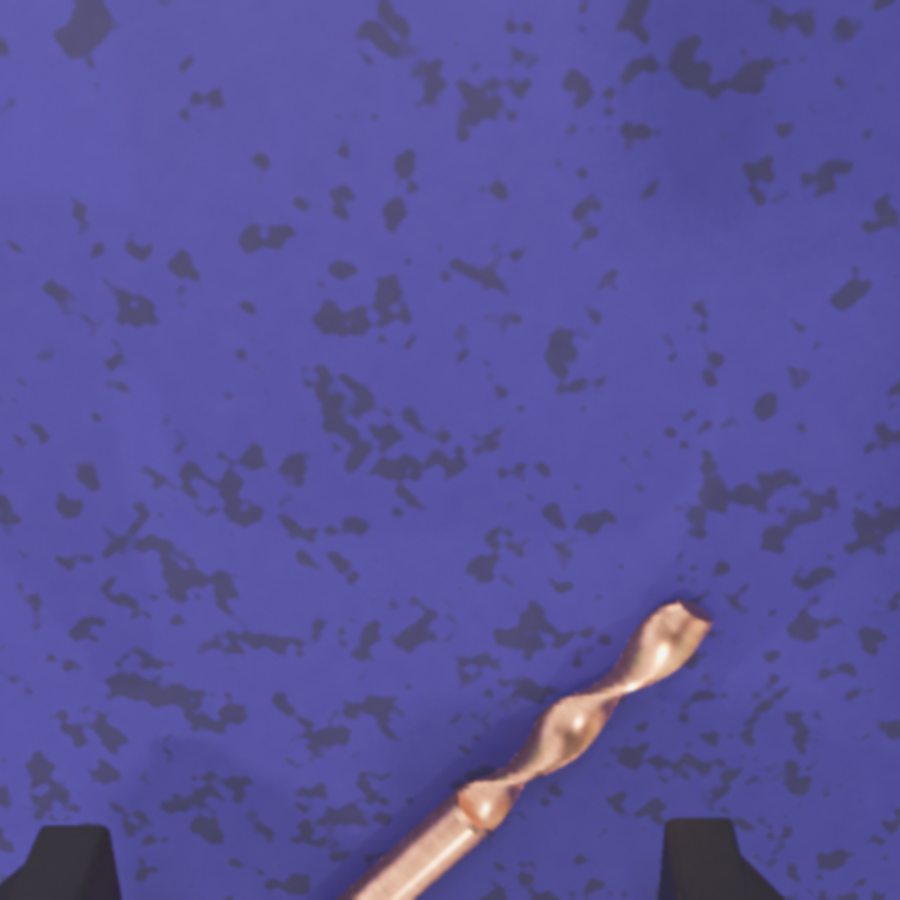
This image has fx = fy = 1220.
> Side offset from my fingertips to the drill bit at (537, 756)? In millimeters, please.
Right: 17 mm.
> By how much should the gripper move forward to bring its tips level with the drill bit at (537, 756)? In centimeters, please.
Roughly 1.4 cm.
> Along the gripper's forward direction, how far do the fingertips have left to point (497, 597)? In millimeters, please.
Roughly 20 mm.
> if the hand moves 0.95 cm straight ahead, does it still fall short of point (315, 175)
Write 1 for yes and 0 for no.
1
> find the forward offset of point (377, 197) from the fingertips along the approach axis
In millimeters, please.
Roughly 21 mm.
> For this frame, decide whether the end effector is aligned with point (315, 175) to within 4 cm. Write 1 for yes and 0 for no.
0
